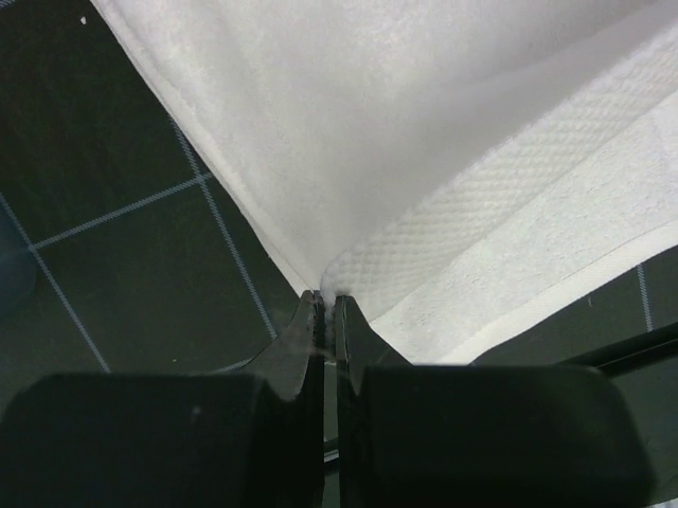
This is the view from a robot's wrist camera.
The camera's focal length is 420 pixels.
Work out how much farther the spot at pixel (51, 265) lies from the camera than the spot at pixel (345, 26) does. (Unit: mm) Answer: 37
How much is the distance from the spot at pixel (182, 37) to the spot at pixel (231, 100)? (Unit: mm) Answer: 34
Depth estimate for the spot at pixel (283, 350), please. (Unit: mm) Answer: 94
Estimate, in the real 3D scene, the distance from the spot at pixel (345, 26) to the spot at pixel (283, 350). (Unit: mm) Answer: 163
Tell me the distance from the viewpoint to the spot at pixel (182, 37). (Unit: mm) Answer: 189
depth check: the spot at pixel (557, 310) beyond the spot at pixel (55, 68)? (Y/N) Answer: Y.
